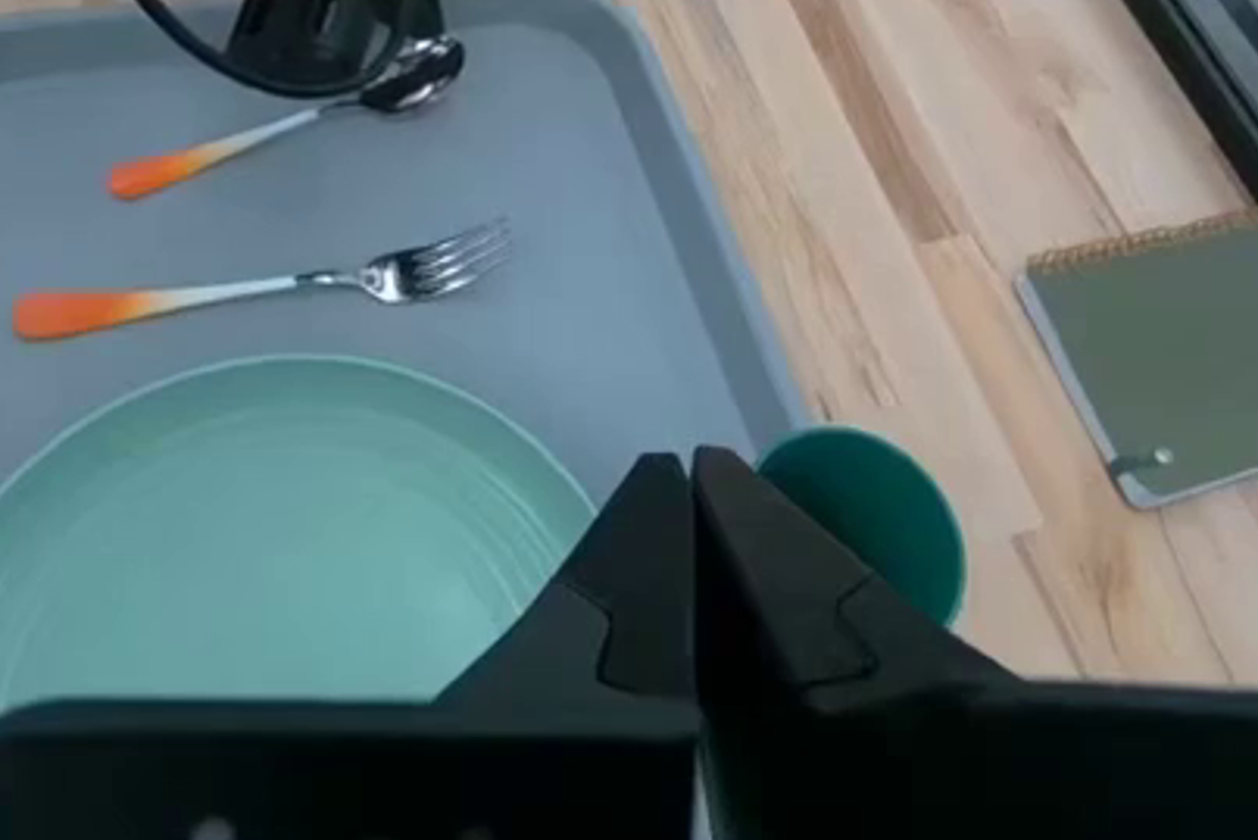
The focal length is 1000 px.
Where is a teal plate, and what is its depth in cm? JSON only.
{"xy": [294, 526], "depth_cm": 39.0}
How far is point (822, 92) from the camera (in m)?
0.556
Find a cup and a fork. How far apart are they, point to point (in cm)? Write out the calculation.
Cup: pixel (844, 473), depth ≈ 35.3 cm
Fork: pixel (419, 273), depth ≈ 46.0 cm
Offset across the image ≈ 18.3 cm
Depth offset = 46.0 - 35.3 = 10.7 cm
Total distance = √(offset across the image² + depth offset²) = √(18.3² + 10.7²) = 21.2 cm
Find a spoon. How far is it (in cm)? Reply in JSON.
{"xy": [413, 85], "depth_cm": 49.5}
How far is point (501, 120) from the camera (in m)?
0.509
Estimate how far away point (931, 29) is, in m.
0.594
